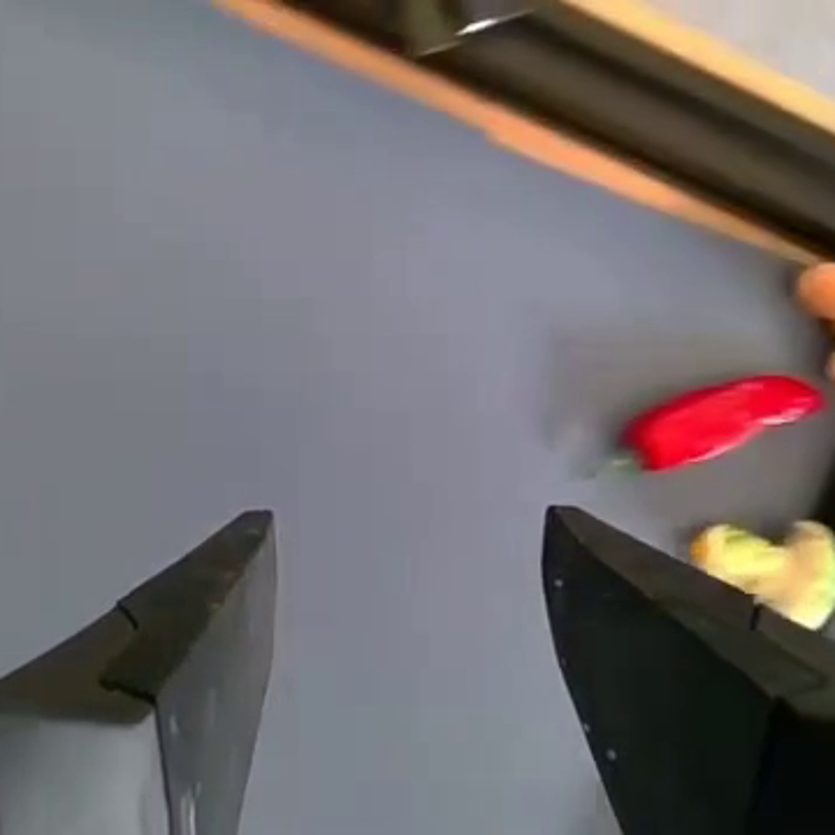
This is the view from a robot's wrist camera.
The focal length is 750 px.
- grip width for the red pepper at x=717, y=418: 1.7 centimeters.
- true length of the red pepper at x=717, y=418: 5.2 centimeters.
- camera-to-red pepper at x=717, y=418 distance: 18.4 centimeters.
